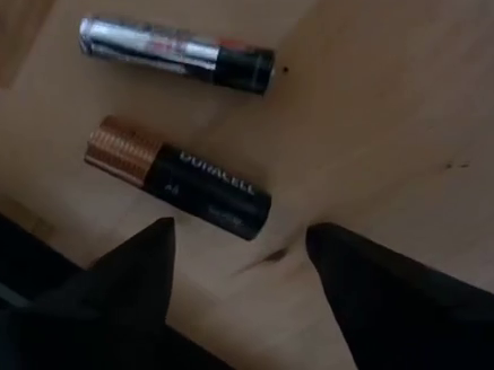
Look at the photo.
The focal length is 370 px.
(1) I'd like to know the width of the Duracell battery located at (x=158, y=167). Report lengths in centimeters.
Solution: Approx. 1.3 centimeters.
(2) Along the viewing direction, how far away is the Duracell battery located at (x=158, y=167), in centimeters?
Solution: Approx. 8.7 centimeters.
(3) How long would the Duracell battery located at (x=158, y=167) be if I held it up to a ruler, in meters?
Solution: Approx. 0.047 meters.
